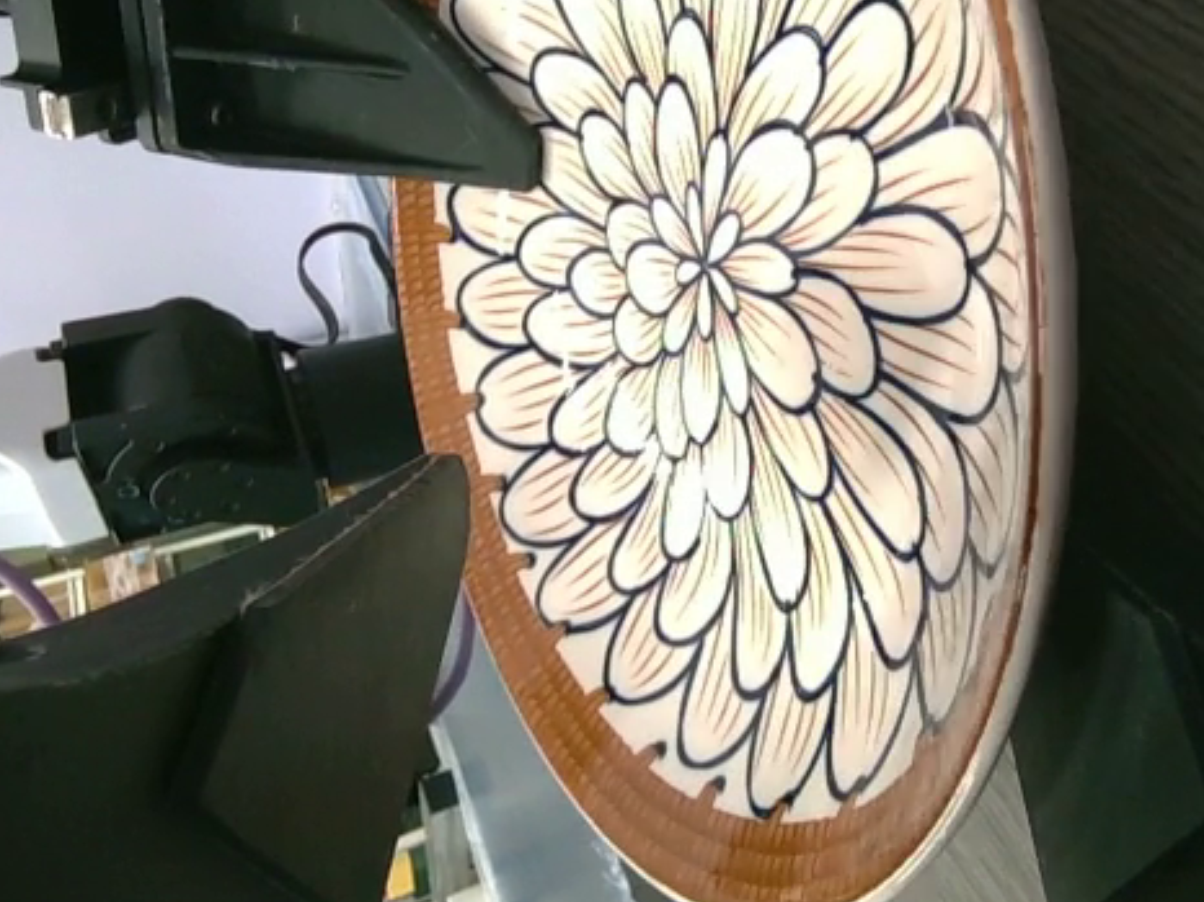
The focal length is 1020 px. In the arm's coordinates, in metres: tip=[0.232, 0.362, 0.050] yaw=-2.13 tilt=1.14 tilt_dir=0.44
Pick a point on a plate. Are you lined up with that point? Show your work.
Plate: at (747, 368)
Spot straight below the gripper: (851, 449)
Error right in the image ≈ -0.029 m
Error up in the image ≈ 0.004 m
Image right, in the arm's axes = (cos(yaw), sin(yaw)) = (cos(-2.13), sin(-2.13)) = (-0.531, -0.848)
Image up, in the arm's axes = (-sin(yaw), cos(yaw)) = (0.848, -0.531)
Move = error right × image right + error up × image up = -0.029 × (-0.531, -0.848) + 0.004 × (0.848, -0.531) = (0.019, 0.022) m
Target = tip + move = (0.232, 0.362) + (0.019, 0.022) = (0.251, 0.384) m
Distance to move = √(0.019² + 0.022²) = 0.029 m
Lined up (within 0.02 m)? 0.029 ≥ 0.02, so no
